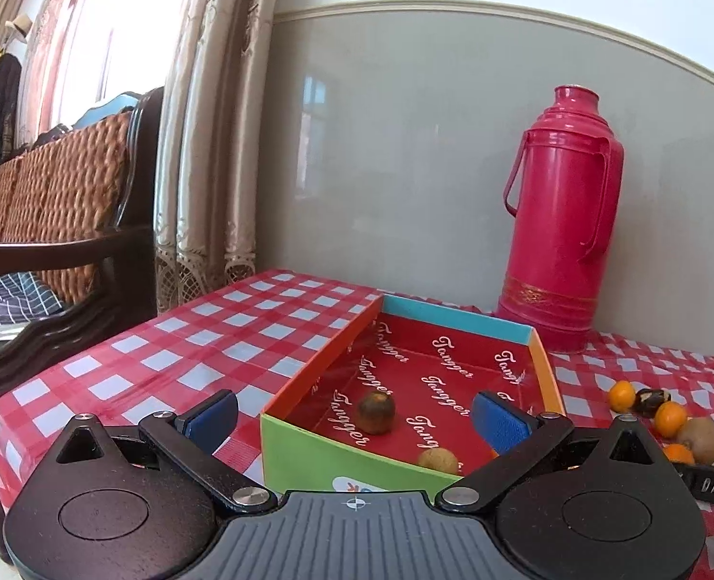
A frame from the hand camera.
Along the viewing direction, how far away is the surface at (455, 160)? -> 560 millimeters
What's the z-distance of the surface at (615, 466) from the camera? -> 58 millimeters
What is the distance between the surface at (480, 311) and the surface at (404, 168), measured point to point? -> 275 millimeters
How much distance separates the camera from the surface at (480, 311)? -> 547 millimeters
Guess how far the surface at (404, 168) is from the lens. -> 593 millimeters
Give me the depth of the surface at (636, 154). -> 439 millimeters
